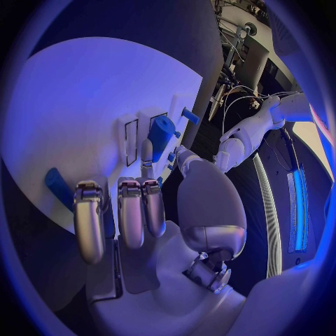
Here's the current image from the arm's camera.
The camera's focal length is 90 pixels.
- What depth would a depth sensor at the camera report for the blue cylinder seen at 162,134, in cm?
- about 11.2 centimetres
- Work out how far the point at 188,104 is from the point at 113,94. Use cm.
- about 21.5 centimetres
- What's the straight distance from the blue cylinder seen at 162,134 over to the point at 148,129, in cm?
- about 2.0 centimetres
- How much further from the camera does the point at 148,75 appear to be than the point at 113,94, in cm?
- about 2.1 centimetres
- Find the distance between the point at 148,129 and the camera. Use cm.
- about 11.7 centimetres
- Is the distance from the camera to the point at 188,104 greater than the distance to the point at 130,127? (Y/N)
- Y
